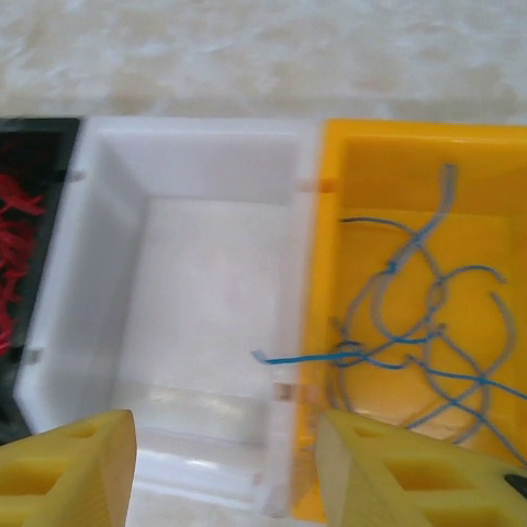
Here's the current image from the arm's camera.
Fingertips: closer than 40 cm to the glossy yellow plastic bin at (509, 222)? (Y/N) Y
